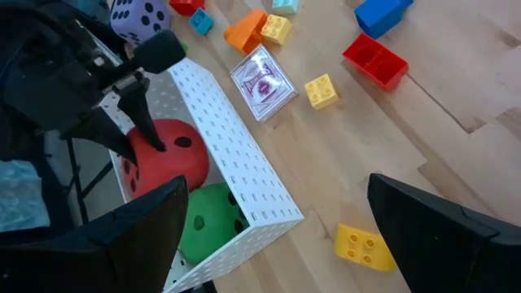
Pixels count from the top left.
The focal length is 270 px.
- A puck slides from the yellow block @ <361, 247> horizontally toward the right border of the image. Will it go over the image's central vertical line?
- no
- If a tracker's offset is estimated x minus true x (rightward positive), and it put the estimate on the red block @ <378, 63> when the truth was the blue block @ <201, 21>, is the offset positive or negative?
- positive
- Is the pixel column number of the yellow block @ <361, 247> lower than that of the image's centre column?
- no
- If the image centre were the origin and the x-axis pointed right, would the red block @ <378, 63>'s x value be negative or positive?
- positive
- Does the yellow block @ <361, 247> miss out on being the more distant of it and the blue block @ <201, 21> from the lens?
- yes
- If the yellow block @ <361, 247> were moved to exactly where the blue block @ <201, 21> is, would it look smaller in the photo?
- yes
